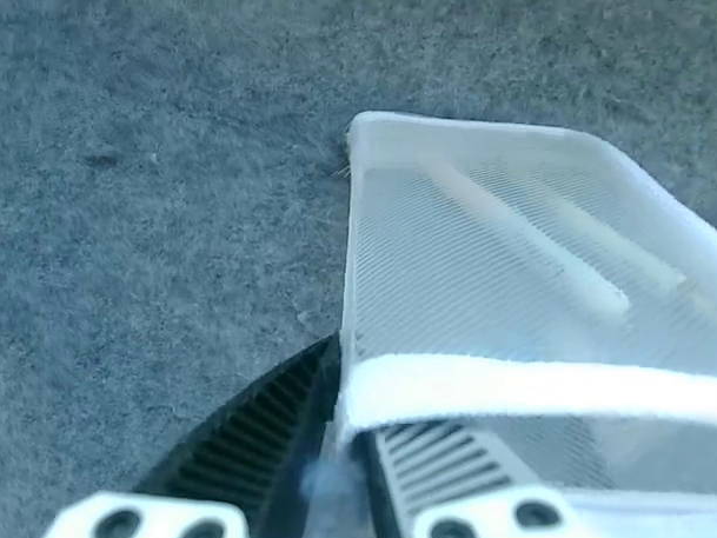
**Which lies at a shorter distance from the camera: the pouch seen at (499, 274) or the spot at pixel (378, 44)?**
The pouch seen at (499, 274).

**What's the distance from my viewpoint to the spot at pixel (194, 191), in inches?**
11 inches.

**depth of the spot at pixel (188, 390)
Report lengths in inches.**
11 inches.

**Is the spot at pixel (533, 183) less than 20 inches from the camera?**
Yep.

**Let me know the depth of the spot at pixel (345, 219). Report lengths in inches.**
11 inches.

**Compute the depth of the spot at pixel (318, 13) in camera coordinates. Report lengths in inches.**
11 inches.

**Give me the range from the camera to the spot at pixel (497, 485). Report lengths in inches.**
3 inches.

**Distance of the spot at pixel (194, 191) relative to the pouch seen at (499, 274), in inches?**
7 inches.

